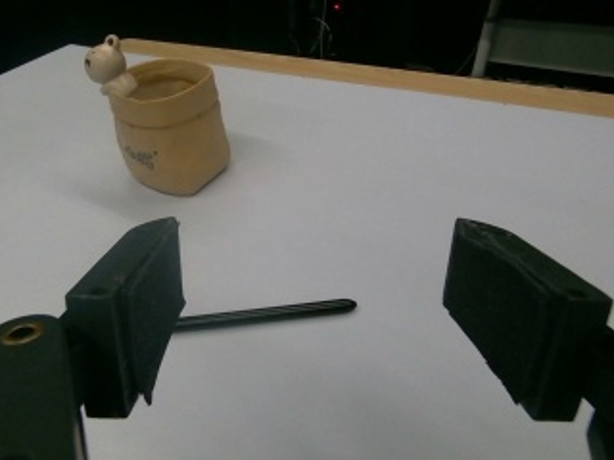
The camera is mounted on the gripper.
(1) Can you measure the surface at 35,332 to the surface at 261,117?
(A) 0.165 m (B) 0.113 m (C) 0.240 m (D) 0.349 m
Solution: D
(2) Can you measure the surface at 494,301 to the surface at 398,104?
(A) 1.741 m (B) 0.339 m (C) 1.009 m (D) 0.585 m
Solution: B
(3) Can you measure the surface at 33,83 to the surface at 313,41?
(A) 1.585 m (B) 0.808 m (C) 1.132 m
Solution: A
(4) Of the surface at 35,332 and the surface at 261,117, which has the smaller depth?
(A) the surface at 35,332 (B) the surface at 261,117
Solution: A
